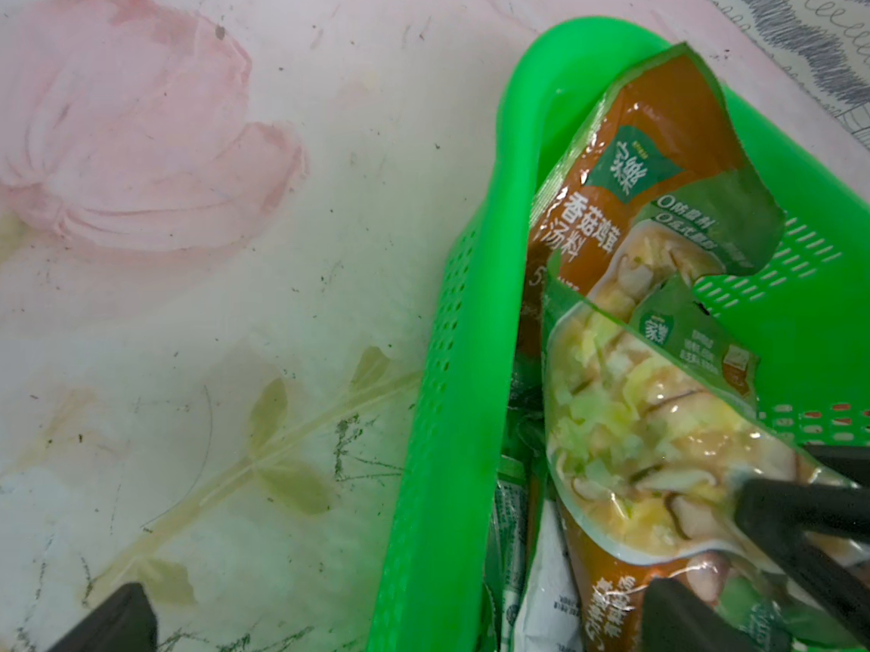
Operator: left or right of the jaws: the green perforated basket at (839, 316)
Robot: Easy: right.
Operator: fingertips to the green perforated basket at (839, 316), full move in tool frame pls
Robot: It's 22.2 cm to the right, 2.5 cm down and 16.7 cm forward.
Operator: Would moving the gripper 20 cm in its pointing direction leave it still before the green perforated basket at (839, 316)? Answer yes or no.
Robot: No.
